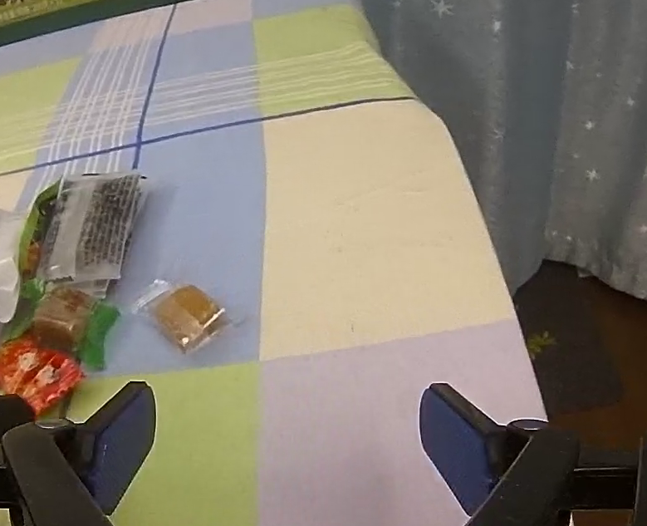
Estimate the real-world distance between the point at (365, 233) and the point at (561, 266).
112 cm
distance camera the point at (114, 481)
10 cm
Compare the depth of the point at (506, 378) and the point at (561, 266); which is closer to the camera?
the point at (506, 378)
